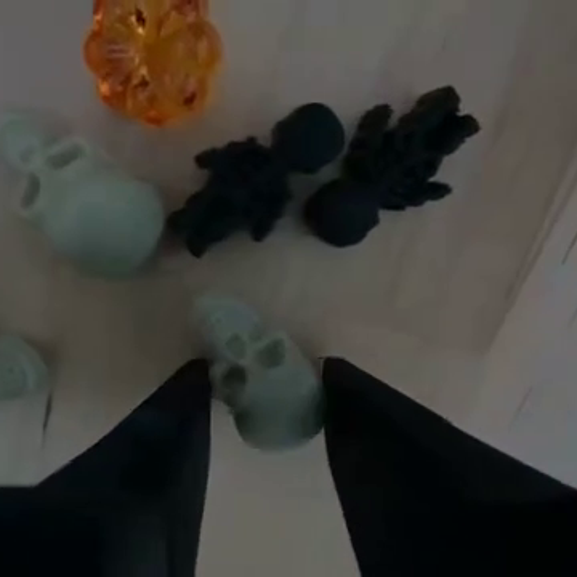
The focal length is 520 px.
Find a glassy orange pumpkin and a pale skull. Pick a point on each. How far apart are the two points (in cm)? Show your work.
Glassy orange pumpkin: pixel (156, 58), depth ≈ 8.5 cm
Pale skull: pixel (255, 377), depth ≈ 9.2 cm
Difference across the image ≈ 5.6 cm
Depth difference = 9.2 − 8.5 = 0.7 cm
Straight-line distance = √(difference across the image² + depth difference²) = √(5.6² + 0.7²) = 5.6 cm
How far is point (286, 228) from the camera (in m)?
0.101
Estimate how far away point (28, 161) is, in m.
0.088
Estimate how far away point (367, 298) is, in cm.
10.6
